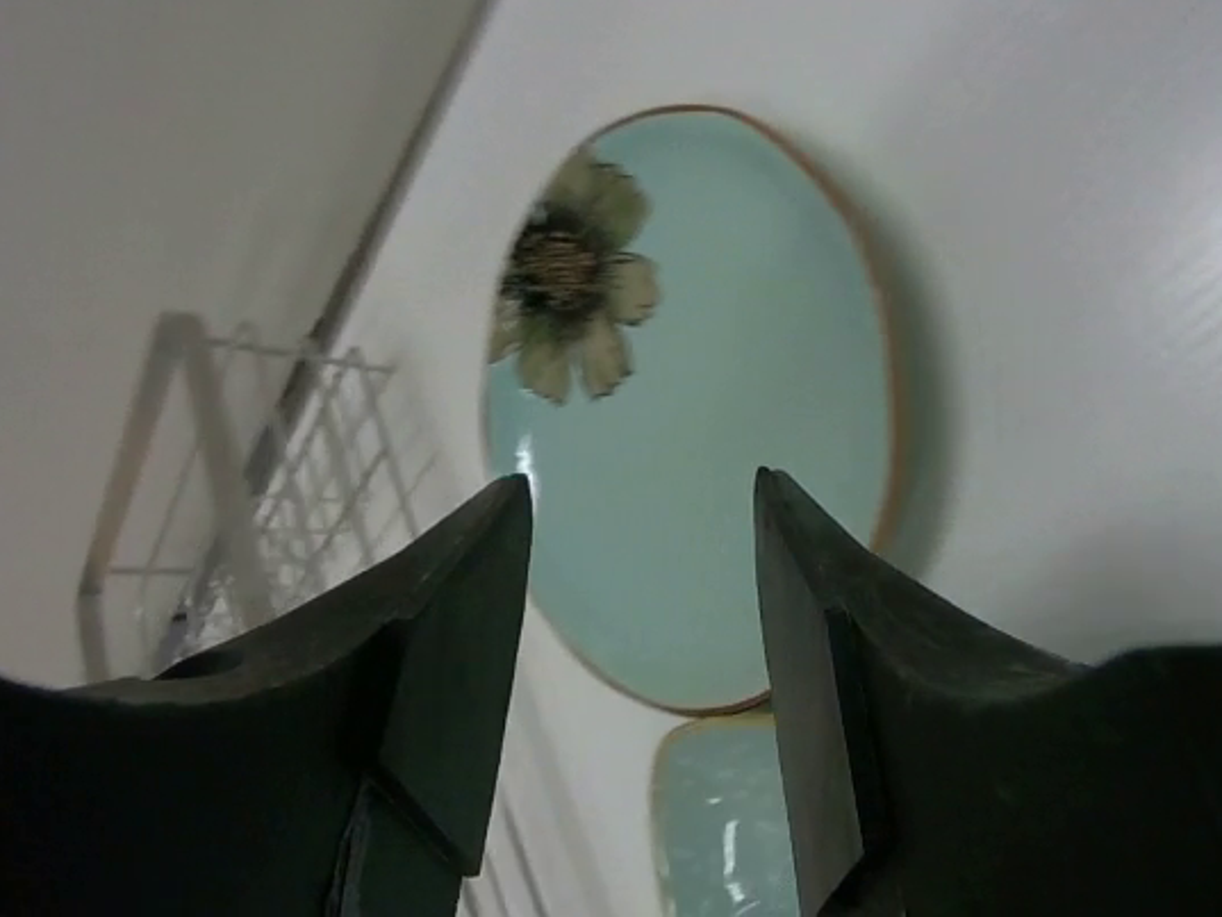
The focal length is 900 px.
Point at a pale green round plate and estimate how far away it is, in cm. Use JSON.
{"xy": [686, 255], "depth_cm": 31.0}
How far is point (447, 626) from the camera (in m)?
0.094
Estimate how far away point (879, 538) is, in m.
0.242
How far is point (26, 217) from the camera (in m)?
0.454
